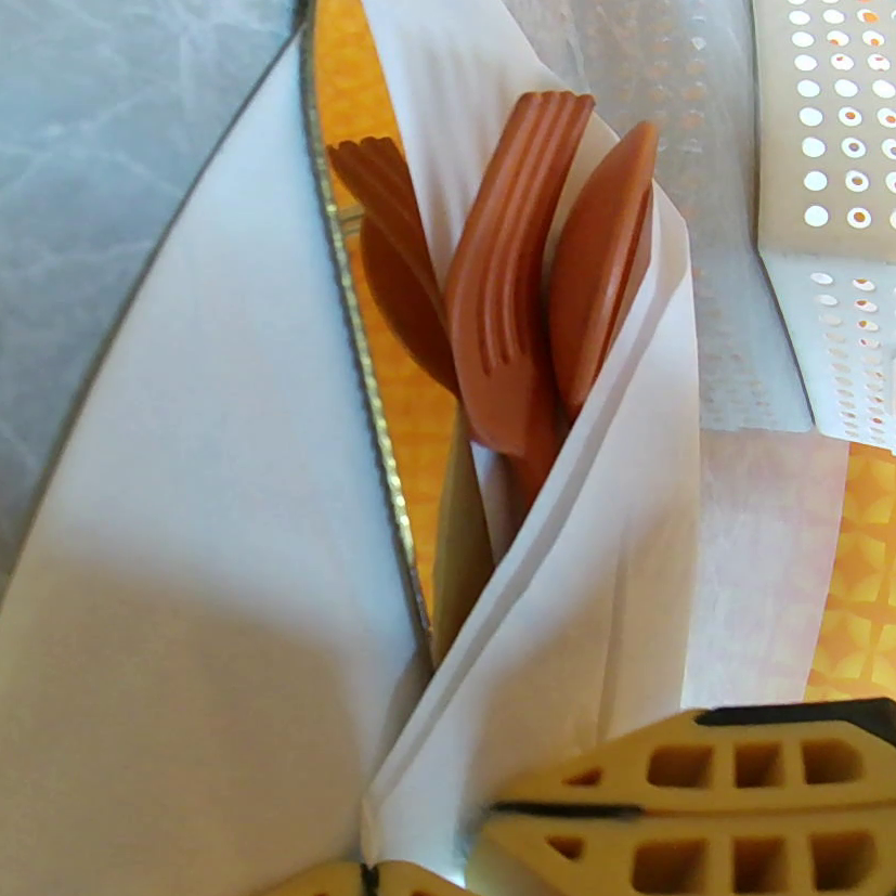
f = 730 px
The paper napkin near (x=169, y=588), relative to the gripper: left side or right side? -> left
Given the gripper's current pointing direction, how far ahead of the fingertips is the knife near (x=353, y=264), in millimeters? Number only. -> 17
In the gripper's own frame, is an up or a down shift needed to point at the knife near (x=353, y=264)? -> up
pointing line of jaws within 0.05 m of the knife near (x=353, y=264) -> no
